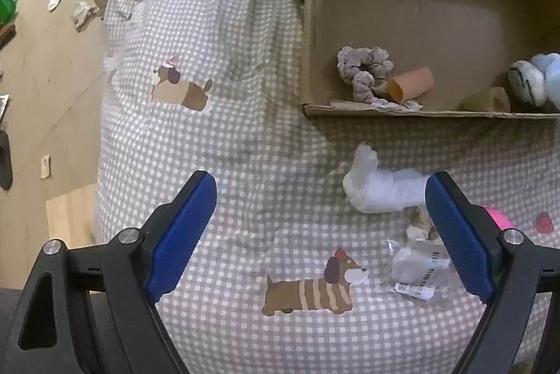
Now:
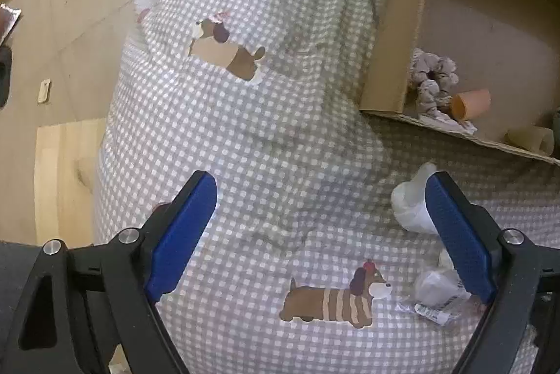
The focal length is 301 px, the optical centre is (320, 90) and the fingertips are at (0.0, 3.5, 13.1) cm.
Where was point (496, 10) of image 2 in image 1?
out of view
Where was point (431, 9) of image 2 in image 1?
[354, 7]
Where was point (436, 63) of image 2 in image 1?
[367, 55]
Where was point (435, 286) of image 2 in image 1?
[407, 261]
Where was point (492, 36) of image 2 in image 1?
[422, 16]
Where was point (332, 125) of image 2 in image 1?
[275, 132]
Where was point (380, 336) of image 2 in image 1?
[363, 319]
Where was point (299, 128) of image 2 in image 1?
[248, 141]
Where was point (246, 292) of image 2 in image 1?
[229, 294]
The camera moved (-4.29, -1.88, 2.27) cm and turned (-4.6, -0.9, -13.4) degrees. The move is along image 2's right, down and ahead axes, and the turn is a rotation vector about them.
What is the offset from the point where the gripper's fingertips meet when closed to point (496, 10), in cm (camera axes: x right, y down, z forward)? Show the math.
Same point in image 1: out of view, so can't triangulate
Depth by eye ≈ 25.7 cm
Right of the camera ≈ 17.6 cm
Down from the camera ≈ -8.1 cm
Offset = (right, down, depth) - fingertips = (17.6, -8.1, 25.7) - (0.0, 3.5, 13.1) = (17.6, -11.6, 12.6) cm
Between the fingers? no
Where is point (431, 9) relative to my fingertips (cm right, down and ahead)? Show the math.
Same point in image 1: (354, 7)
Lens distortion: too large to triangulate
Depth by eye ≈ 25.3 cm
Right of the camera ≈ 10.1 cm
Down from the camera ≈ -7.4 cm
Offset = (right, down, depth) - fingertips = (10.1, -7.4, 25.3) - (0.0, 3.5, 13.1) = (10.1, -10.9, 12.2) cm
Between the fingers? no
